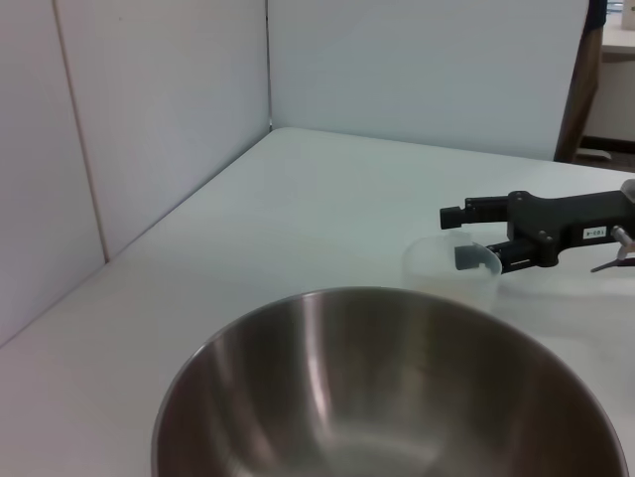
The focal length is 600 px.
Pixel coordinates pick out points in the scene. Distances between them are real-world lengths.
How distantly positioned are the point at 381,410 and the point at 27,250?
11.79 inches

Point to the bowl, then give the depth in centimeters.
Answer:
[397,398], 39.6 centimeters

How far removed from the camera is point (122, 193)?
0.58 m

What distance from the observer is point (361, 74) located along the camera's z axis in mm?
809

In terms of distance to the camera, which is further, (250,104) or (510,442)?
(250,104)

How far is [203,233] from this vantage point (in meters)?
0.62

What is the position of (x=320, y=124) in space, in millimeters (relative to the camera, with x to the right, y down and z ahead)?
(14, -167, 866)

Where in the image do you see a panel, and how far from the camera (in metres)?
[150, 130], 0.598 metres

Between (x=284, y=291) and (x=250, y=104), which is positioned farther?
(x=250, y=104)

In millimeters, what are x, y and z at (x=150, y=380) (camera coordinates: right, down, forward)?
(-117, 102, 445)

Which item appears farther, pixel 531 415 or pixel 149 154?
pixel 149 154

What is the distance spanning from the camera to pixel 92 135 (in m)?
0.52

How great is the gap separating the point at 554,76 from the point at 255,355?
21.90 inches

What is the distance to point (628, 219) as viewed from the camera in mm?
467

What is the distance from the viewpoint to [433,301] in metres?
0.38

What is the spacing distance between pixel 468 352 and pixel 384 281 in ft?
0.59

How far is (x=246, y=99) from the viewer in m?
0.79

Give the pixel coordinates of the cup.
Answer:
(451, 262)

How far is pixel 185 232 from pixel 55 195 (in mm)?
154

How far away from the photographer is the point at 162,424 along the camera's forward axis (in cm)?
29.1
